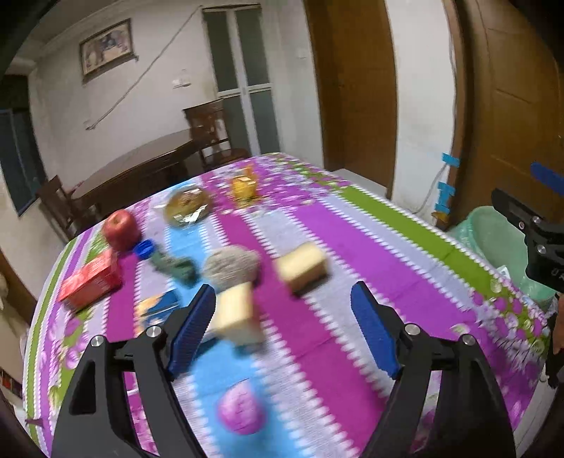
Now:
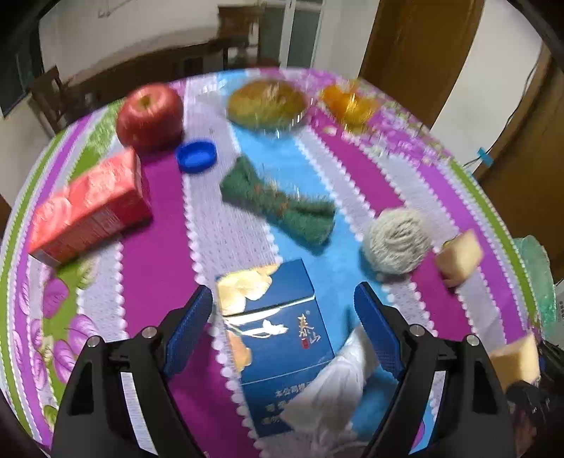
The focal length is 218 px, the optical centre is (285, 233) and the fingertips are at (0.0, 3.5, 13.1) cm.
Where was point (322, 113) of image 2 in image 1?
[228, 199]
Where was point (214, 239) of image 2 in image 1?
[146, 287]
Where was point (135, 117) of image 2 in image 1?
[110, 230]
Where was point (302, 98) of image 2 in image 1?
[206, 196]
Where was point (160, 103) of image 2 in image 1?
[122, 221]
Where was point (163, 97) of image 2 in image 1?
[123, 218]
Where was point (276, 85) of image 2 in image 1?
[186, 194]
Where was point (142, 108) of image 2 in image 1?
[114, 225]
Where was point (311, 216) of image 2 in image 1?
[180, 267]
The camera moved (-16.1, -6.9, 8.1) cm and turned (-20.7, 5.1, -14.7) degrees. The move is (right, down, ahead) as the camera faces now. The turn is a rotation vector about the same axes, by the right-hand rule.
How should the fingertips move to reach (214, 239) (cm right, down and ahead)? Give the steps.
Match in image 1: (146, 287)
Lens distortion: too large to triangulate
Depth ~ 14.9 cm
Right of the camera = (x - centre x) * depth / focal length = (214 - 285) * 14.9 / 218 = -4.9 cm
Down from the camera = (y - centre y) * depth / focal length = (239 - 233) * 14.9 / 218 = 0.4 cm
From the fingertips = (right, down, depth) - fingertips = (-4.9, 0.4, 14.9) - (0.0, 3.5, 13.1) = (-4.9, -3.1, 1.8) cm
Between the fingers? no
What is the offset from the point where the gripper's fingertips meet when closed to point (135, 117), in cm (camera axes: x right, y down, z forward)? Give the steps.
Match in image 1: (110, 230)
Lens distortion: too large to triangulate
Depth ~ 15.1 cm
Right of the camera ~ -14.5 cm
Down from the camera ~ -11.3 cm
From the fingertips = (right, down, depth) - fingertips = (-14.5, -11.3, 15.1) - (0.0, 3.5, 13.1) = (-14.5, -14.8, 2.0) cm
Between the fingers? no
